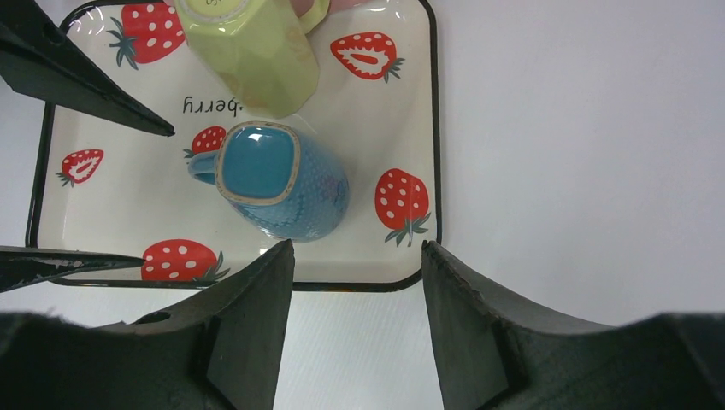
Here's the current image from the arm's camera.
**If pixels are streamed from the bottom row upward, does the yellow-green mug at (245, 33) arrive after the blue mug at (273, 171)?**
Yes

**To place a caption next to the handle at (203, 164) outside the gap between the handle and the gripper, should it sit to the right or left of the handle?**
Left

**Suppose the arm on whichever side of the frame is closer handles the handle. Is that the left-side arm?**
Yes

